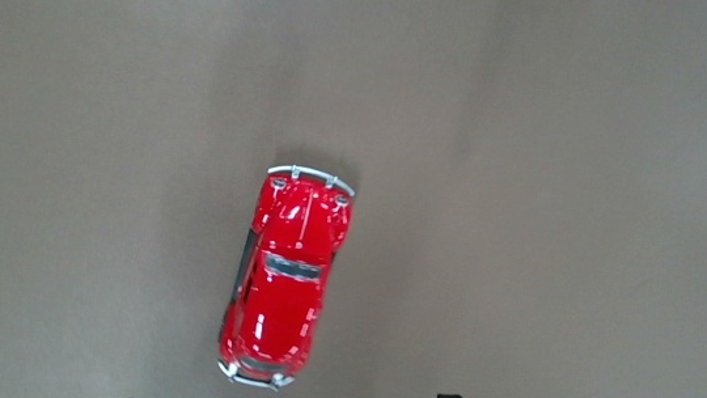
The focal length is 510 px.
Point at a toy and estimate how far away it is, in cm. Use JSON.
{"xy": [286, 278], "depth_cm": 23.6}
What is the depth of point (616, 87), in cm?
26.4
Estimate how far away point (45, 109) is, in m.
0.230
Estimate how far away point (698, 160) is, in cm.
28.1
